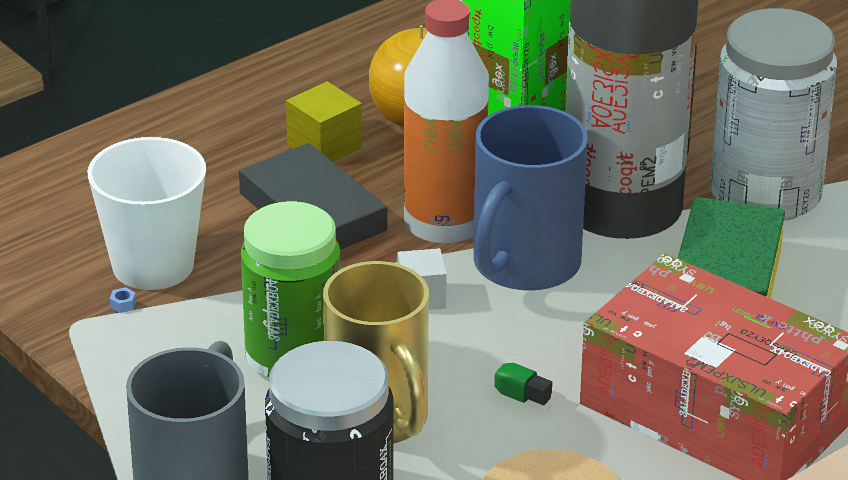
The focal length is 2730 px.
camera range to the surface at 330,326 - 1.7 m
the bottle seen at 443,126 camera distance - 1.9 m
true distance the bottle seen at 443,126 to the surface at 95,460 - 1.0 m
